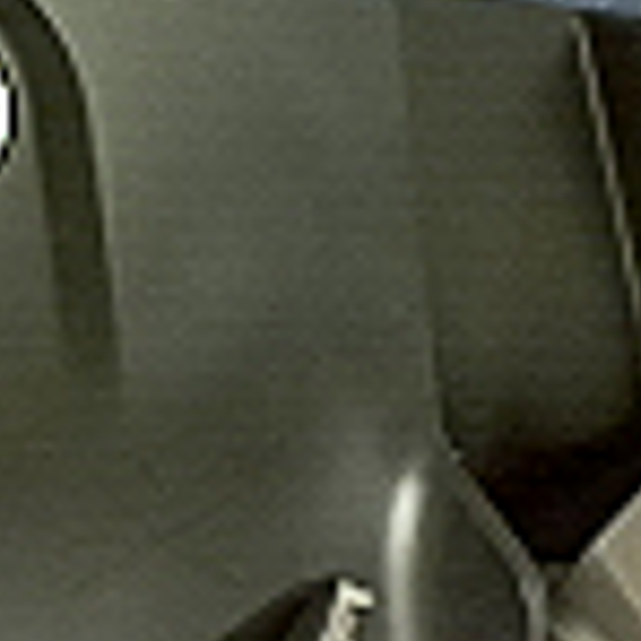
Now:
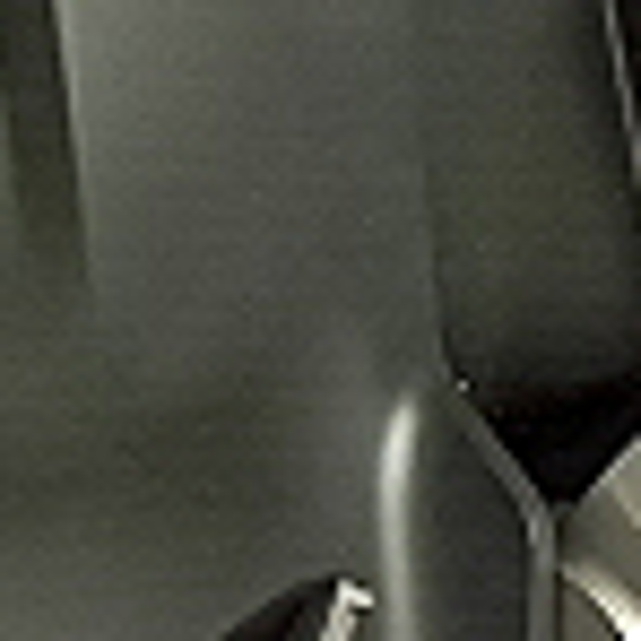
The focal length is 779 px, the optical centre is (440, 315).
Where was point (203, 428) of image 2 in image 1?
[225, 514]
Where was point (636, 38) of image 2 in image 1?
[618, 111]
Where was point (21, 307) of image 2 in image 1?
[65, 416]
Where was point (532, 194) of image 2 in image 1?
[522, 265]
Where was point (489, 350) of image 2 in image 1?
[485, 415]
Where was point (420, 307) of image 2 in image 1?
[420, 387]
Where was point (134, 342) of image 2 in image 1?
[163, 439]
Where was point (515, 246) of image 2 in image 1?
[507, 316]
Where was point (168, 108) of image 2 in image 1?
[191, 225]
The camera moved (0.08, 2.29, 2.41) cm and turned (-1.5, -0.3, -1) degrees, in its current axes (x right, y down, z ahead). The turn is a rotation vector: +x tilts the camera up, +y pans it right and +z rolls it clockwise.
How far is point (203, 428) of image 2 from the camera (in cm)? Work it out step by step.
Match in image 1: (225, 514)
Lens distortion: small
With the camera's turn undone = (225, 514) rotated by (1.5, 0.3, 1) degrees = (227, 488)
Shift in y = 488 - 428 = 60 px
Pixels from centre = 488 - 315 = 173 px
Depth = (focal length × move down - pixels from centre × move ahead) / shift = (779 × 2.29 - 173 × 2.41) / 60 = (1783.91 - 416.93) / 60 = 1366.98 / 60 = 22.8 cm
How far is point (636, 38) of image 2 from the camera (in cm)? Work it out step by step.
Match in image 1: (618, 111)
Lens distortion: small
With the camera's turn undone = (618, 111) rotated by (1.5, 0.3, 1) degrees = (627, 92)
Shift in y = 92 - 38 = 54 px
Pixels from centre = 92 - 315 = -223 px
Depth = (focal length × move down - pixels from centre × move ahead) / shift = (779 × 2.29 - (-223) × 2.41) / 54 = (1783.91 - (-537.43)) / 54 = 2321.34 / 54 = 43.0 cm
